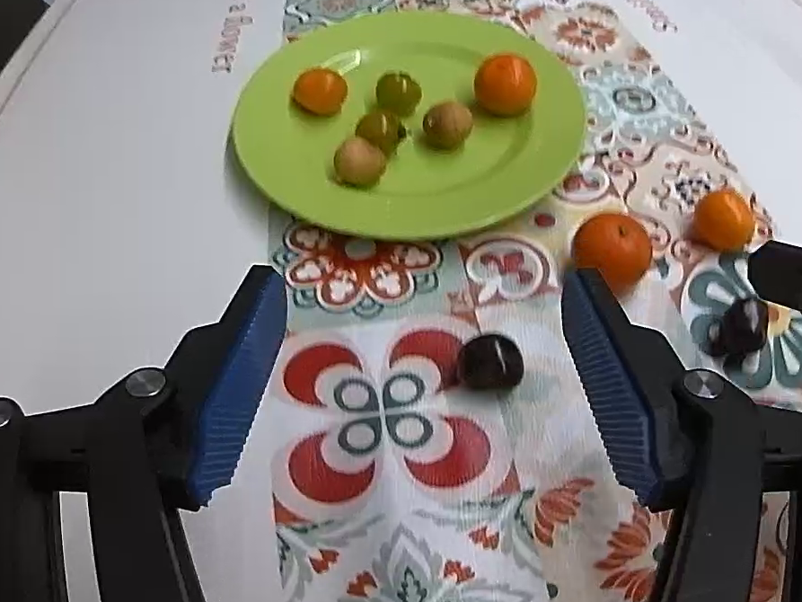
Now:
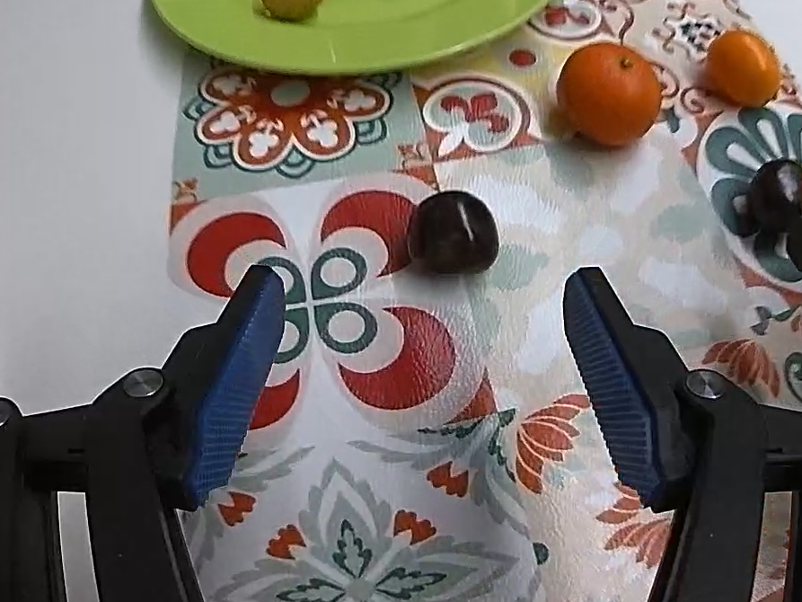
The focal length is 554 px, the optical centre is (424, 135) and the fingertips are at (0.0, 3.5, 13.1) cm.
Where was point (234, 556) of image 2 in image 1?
[321, 596]
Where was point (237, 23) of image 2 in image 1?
[313, 186]
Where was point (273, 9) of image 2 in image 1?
[344, 178]
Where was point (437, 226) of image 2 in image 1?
[478, 356]
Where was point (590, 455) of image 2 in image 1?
[589, 522]
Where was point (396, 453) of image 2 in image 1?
[446, 519]
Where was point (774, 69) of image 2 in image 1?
[750, 219]
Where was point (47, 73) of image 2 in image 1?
[142, 209]
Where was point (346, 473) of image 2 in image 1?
[409, 534]
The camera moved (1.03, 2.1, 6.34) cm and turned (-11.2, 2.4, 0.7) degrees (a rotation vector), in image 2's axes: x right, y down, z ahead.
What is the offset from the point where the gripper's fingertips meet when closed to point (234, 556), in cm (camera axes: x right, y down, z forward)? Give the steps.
Same point in image 1: (321, 596)
Lens distortion: too large to triangulate
Depth ≈ 11.7 cm
Right of the camera ≈ -5.4 cm
Down from the camera ≈ 12.0 cm
Offset = (right, down, depth) - fingertips = (-5.4, 12.0, 11.7) - (0.0, 3.5, 13.1) = (-5.4, 8.5, -1.4) cm
Between the fingers? no
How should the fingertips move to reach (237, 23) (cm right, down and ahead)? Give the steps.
Same point in image 1: (313, 186)
Lens distortion: too large to triangulate
Depth ≈ 22.8 cm
Right of the camera ≈ -8.1 cm
Down from the camera ≈ -4.9 cm
Offset = (right, down, depth) - fingertips = (-8.1, -4.9, 22.8) - (0.0, 3.5, 13.1) = (-8.1, -8.4, 9.7) cm
Between the fingers? no
